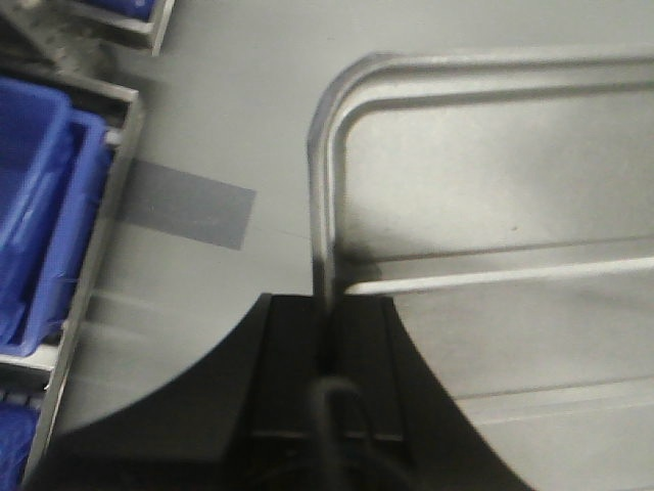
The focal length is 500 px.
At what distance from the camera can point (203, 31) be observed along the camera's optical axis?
1.107 m

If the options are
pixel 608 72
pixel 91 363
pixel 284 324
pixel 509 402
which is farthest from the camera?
pixel 91 363

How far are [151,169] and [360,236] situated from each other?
3.289 feet

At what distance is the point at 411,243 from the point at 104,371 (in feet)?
3.207

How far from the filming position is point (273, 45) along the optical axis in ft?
3.664

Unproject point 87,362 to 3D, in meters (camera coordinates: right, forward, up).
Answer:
(-0.448, 0.999, -0.274)

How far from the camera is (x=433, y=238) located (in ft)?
0.521

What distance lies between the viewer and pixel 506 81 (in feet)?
0.477

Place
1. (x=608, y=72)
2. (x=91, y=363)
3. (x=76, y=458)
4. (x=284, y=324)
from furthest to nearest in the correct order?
(x=91, y=363)
(x=608, y=72)
(x=284, y=324)
(x=76, y=458)

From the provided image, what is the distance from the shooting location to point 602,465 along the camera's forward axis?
0.232 metres

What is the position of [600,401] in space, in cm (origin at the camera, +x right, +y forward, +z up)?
(11.5, 20.5, -7.2)

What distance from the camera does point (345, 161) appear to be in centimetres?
14.6

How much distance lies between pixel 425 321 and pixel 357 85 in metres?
0.081

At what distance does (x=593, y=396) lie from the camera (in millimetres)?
202

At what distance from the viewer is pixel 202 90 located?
1097 mm

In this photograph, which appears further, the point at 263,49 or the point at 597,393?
the point at 263,49

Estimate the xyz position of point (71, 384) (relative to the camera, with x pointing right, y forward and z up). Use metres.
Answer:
(-0.479, 0.996, -0.315)

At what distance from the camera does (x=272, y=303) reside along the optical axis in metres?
0.114

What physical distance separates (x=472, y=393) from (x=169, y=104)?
104.0cm

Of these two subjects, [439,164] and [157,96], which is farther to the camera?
[157,96]

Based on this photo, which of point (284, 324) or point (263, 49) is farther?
point (263, 49)

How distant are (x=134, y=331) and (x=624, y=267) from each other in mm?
977

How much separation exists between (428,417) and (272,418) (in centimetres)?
2.4
